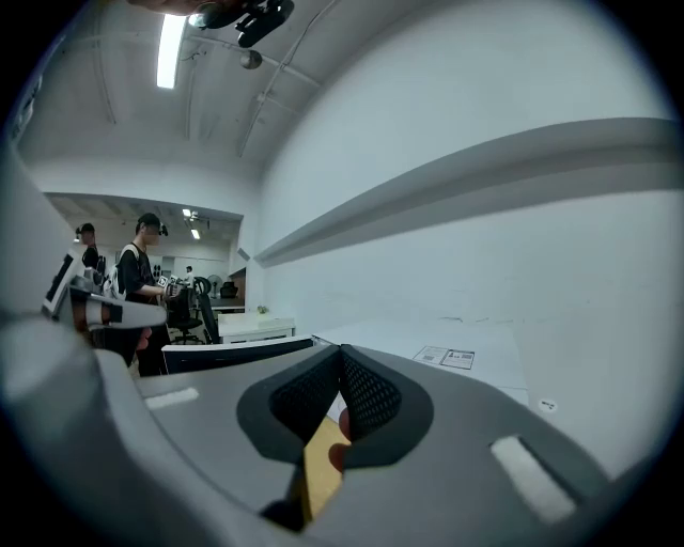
which nearer the spot at pixel (377, 345) vs the spot at pixel (423, 232): The spot at pixel (377, 345).
which nearer the spot at pixel (290, 227) vs the spot at pixel (263, 156): The spot at pixel (290, 227).
which nearer the spot at pixel (322, 323) vs the spot at pixel (407, 259): The spot at pixel (407, 259).
camera depth of the spot at pixel (330, 231): 39.8in.
point-to-point distance the spot at pixel (290, 227)–the spot at pixel (263, 156): 77.6in.
the spot at pixel (377, 345) to the spot at pixel (423, 232) straight line: 18.2in.
real distance the spot at pixel (407, 259) to the spot at pixel (322, 323): 28.0in.
